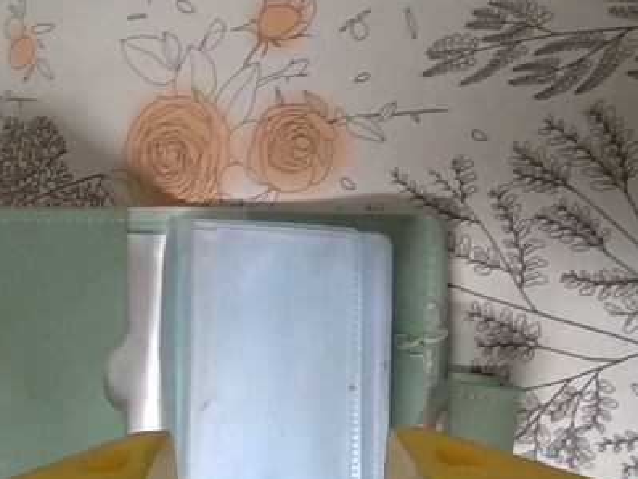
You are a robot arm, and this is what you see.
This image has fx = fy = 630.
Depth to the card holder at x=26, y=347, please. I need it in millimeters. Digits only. 170
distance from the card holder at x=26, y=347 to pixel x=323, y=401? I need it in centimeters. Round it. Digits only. 8
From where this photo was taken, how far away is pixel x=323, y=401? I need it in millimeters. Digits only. 169
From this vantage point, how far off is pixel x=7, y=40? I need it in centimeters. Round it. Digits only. 22
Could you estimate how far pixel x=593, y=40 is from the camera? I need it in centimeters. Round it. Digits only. 15
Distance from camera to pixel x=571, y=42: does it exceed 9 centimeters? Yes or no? yes
